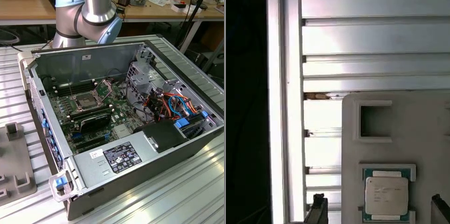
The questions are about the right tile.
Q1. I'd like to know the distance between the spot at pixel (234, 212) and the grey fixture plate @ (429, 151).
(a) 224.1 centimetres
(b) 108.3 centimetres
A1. (b)

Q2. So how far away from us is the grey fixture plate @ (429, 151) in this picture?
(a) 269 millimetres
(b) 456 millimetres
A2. (a)

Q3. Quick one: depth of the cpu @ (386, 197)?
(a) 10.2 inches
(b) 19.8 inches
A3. (a)

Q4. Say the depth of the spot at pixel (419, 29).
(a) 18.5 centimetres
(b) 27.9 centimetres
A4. (b)

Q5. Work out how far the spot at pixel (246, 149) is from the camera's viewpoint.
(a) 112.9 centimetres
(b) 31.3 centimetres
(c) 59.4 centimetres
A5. (a)

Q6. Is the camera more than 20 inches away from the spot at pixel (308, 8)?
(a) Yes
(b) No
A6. (b)

